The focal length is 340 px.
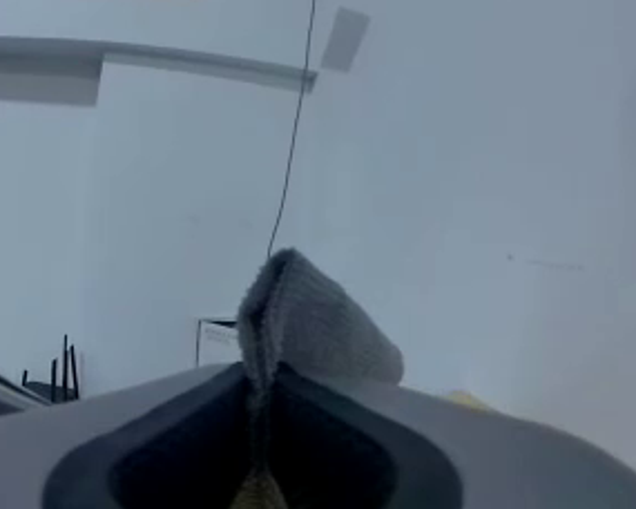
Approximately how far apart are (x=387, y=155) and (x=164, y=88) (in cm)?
65.9

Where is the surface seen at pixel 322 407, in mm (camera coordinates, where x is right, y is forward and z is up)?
(2, 84, -39)

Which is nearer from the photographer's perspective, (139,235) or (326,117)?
(139,235)

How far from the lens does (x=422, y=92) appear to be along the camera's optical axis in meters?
0.68

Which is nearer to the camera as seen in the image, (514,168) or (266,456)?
(266,456)

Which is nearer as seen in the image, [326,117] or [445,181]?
[445,181]

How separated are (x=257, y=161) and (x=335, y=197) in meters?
0.27

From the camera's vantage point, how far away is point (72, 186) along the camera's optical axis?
84.5 centimetres

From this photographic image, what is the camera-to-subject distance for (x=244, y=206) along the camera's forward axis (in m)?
0.98

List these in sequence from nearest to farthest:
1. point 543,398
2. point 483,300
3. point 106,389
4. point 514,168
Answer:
point 543,398 < point 514,168 < point 483,300 < point 106,389

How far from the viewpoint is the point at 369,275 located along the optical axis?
2.877 feet

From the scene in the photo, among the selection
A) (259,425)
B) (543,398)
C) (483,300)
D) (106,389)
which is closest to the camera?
(259,425)

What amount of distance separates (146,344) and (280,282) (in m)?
1.00

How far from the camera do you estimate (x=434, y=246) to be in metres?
0.67

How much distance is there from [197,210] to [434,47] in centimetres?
74.3

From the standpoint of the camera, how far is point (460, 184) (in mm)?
599

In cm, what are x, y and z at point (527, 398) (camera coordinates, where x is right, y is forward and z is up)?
(31.6, 47.1, -22.0)

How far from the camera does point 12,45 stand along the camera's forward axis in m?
0.63

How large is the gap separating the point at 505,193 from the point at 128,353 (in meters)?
1.03

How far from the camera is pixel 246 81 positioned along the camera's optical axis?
0.92m

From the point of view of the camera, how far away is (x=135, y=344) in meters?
0.92

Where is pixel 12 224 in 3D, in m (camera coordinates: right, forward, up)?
(-0.939, 0.787, 0.061)

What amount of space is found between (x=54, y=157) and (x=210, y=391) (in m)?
1.11
